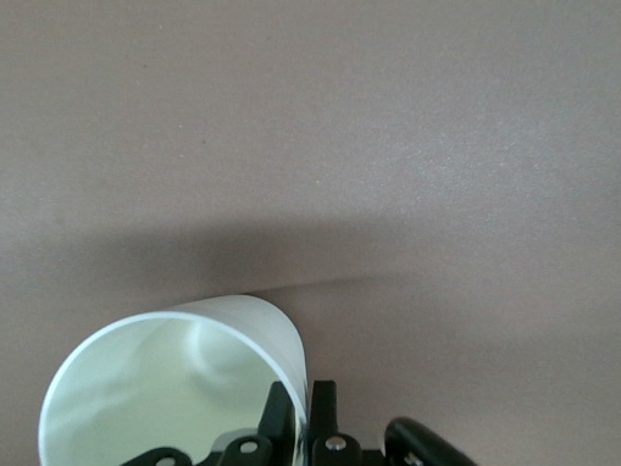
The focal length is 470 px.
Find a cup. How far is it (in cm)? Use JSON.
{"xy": [178, 376], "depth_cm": 19.9}
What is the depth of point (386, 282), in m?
0.206
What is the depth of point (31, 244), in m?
0.212
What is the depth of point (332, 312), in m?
0.208
